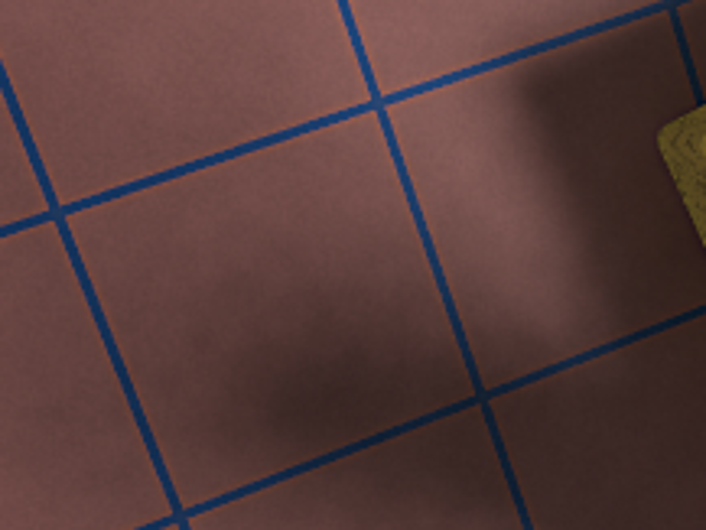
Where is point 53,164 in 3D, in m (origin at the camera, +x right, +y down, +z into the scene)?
(-0.047, -0.016, 0.228)

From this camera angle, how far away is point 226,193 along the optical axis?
9.08 inches

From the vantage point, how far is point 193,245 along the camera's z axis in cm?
23.1

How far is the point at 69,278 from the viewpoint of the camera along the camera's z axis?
0.230m

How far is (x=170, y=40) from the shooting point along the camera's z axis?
22.7 centimetres

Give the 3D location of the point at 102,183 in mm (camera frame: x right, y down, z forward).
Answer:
(-40, -13, 229)

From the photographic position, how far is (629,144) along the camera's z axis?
0.236m

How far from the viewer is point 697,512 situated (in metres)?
0.246

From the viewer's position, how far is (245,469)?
0.237 meters

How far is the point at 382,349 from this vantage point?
0.776 feet

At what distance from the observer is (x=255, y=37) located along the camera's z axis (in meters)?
0.228
